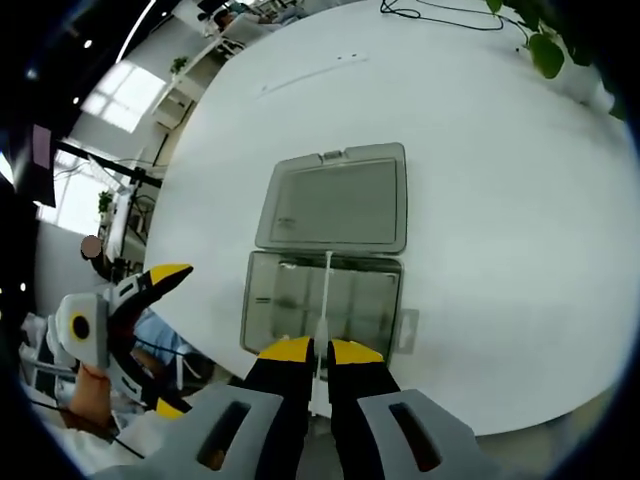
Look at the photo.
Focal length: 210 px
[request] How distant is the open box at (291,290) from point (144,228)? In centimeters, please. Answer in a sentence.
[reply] The straight-line distance between point (144,228) and the open box at (291,290) is 350.5 cm.
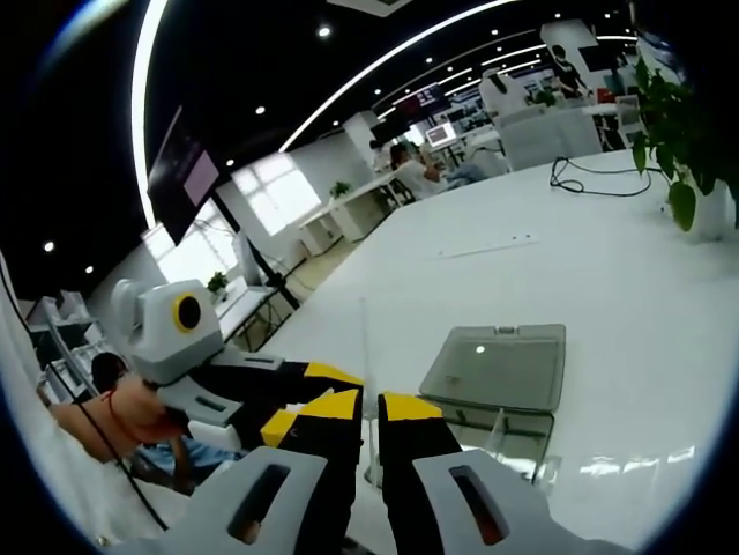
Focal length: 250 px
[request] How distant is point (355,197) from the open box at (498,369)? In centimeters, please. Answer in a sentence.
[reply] The straight-line distance between the open box at (498,369) and point (355,197) is 381.0 cm.
